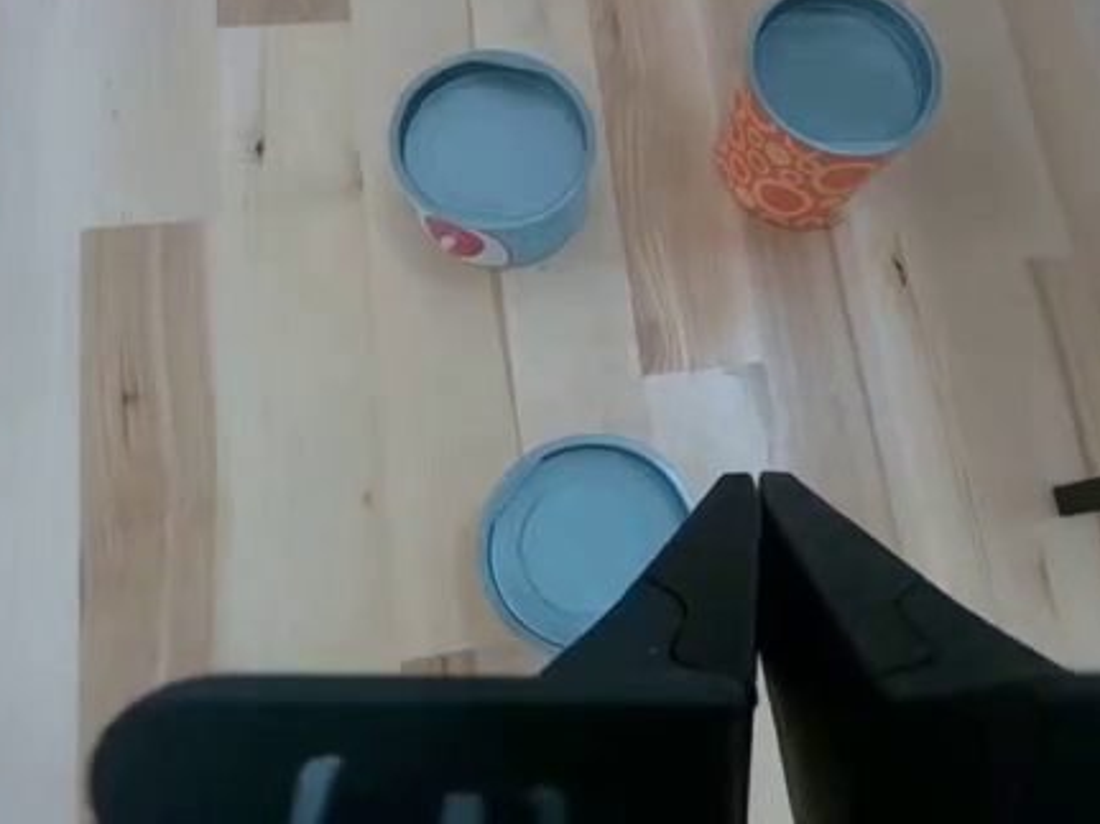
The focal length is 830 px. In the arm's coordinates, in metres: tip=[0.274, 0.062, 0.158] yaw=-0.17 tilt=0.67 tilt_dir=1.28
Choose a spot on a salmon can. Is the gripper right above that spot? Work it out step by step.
Salmon can: at (846, 75)
Spot straight below the gripper: (657, 586)
Error right in the picture ≈ 0.055 m
Error up in the picture ≈ 0.160 m
Picture right, in the arm's axes = (cos(yaw), sin(yaw)) = (cos(-0.17), sin(-0.17)) = (0.986, -0.169)
Picture up, in the arm's axes = (-sin(yaw), cos(yaw)) = (0.169, 0.986)
Move = error right × picture right + error up × picture up = 0.055 × (0.986, -0.169) + 0.160 × (0.169, 0.986) = (0.081, 0.148) m
New position = tip + move = (0.274, 0.062) + (0.081, 0.148) = (0.355, 0.210) m
Length of the move = √(0.081² + 0.148²) = 0.169 m
Lined up (within 0.02 m)? 0.169 ≥ 0.02, so no
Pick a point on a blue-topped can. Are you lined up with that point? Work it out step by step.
Blue-topped can: at (493, 133)
Spot straight below the gripper: (657, 586)
Error right in the picture ≈ -0.059 m
Error up in the picture ≈ 0.142 m
Picture right, in the arm's axes = (cos(yaw), sin(yaw)) = (cos(-0.17), sin(-0.17)) = (0.986, -0.169)
Picture up, in the arm's axes = (-sin(yaw), cos(yaw)) = (0.169, 0.986)
Move = error right × picture right + error up × picture up = -0.059 × (0.986, -0.169) + 0.142 × (0.169, 0.986) = (-0.034, 0.150) m
New position = tip + move = (0.274, 0.062) + (-0.034, 0.150) = (0.240, 0.212) m
Length of the move = √((-0.034)² + 0.150²) = 0.154 m
Lined up (within 0.02 m)? 0.154 ≥ 0.02, so no
